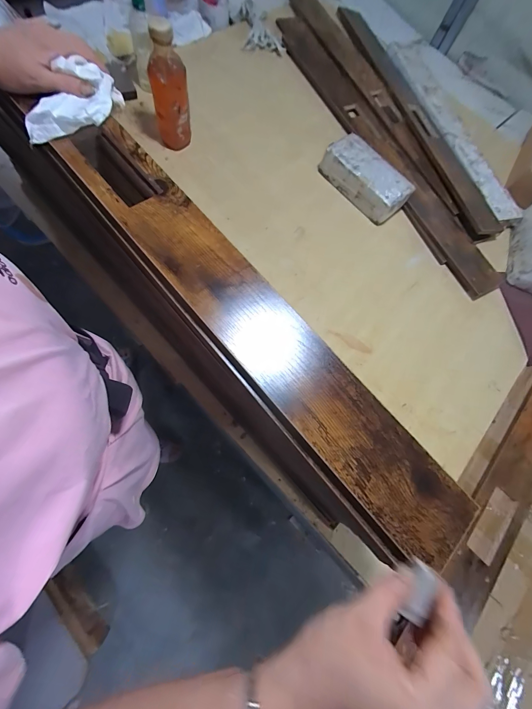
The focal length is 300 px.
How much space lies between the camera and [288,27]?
33.01 inches

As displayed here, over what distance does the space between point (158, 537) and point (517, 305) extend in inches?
53.08

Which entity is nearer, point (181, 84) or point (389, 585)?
point (389, 585)

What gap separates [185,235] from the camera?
323mm

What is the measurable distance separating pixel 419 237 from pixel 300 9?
0.890 meters

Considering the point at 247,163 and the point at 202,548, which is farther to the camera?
the point at 202,548

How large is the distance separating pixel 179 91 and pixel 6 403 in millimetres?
638

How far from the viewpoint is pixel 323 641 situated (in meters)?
0.221

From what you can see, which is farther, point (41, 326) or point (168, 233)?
point (168, 233)

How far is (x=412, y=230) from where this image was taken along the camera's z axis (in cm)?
69.3

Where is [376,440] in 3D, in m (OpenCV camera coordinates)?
(0.107, 0.082, 0.295)

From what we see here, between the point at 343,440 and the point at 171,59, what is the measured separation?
0.700 metres

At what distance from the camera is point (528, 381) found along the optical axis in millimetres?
630

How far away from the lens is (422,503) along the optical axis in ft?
0.936

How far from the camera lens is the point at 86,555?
1085mm

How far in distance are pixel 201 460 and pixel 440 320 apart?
1014 mm

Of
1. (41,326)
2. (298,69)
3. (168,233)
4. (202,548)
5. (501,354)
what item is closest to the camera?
(41,326)

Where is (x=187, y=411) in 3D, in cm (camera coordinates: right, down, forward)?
(-33.4, 23.4, 125.3)

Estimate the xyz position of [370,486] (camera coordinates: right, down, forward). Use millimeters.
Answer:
(95, 120, 281)

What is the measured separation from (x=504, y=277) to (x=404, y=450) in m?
0.639

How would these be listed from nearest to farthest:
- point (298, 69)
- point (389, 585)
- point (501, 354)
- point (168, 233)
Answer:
point (389, 585) → point (168, 233) → point (501, 354) → point (298, 69)

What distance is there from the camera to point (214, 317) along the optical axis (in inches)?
11.83

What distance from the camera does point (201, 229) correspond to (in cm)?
32.9
